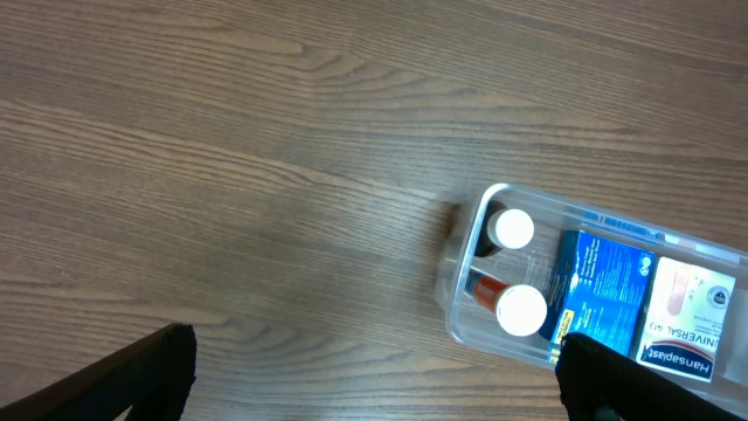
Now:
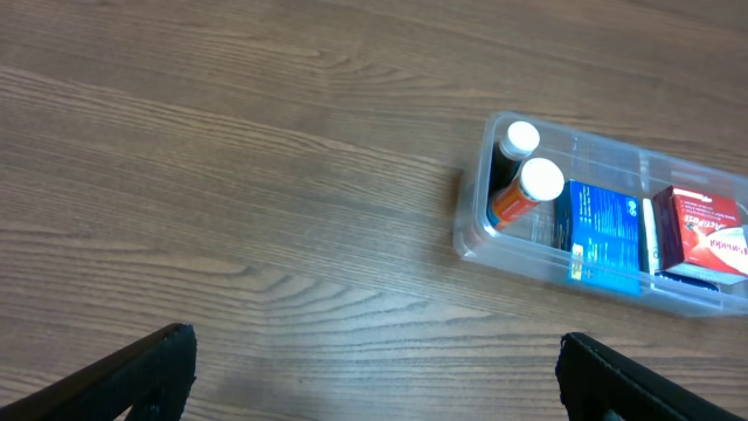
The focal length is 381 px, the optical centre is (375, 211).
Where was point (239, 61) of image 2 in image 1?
[205, 64]
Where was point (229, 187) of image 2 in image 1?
[205, 231]
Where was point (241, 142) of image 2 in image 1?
[214, 176]
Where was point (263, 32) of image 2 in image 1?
[233, 18]
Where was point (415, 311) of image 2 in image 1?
[394, 362]
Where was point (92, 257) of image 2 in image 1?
[79, 308]
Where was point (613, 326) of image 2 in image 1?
hidden
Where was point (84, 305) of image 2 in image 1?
[80, 354]
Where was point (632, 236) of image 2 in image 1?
[635, 300]
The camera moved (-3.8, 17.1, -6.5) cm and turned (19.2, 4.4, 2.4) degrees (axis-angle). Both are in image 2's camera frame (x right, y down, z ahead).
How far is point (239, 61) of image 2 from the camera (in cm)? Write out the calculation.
Same point in image 1: (205, 64)
Lens distortion: small
Corrected for the turn = (205, 64) rotated by (-19.2, -4.4, -2.4) degrees = (178, 203)
Disparity in y = 203 - 61 = 142 px
Pixels from centre = 203 - 211 = -8 px
Depth = (focal length · move down - pixels from centre · move ahead) / disparity = (381 · 17.1 - (-8) · (-6.5)) / 142 = (6515.1 - 52) / 142 = 6463.1 / 142 = 45.5 cm
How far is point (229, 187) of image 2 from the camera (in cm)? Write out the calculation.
Same point in image 1: (205, 231)
Lens distortion: small
Corrected for the turn = (205, 231) rotated by (-19.2, -4.4, -2.4) degrees = (156, 379)
Disparity in y = 379 - 187 = 192 px
Pixels from centre = 379 - 211 = 168 px
Depth = (focal length · move down - pixels from centre · move ahead) / disparity = (381 · 17.1 - 168 · (-6.5)) / 192 = (6515.1 - (-1092)) / 192 = 7607.1 / 192 = 39.6 cm
